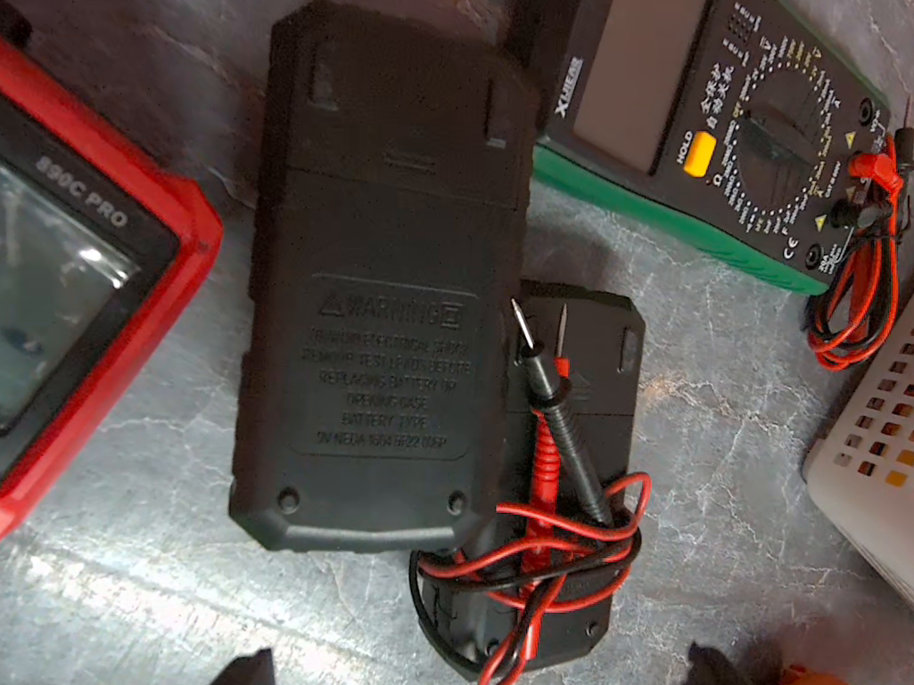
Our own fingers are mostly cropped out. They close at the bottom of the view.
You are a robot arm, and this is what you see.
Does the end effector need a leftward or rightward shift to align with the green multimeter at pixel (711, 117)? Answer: right
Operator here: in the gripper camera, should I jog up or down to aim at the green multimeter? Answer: up
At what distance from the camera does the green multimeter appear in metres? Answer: 0.197
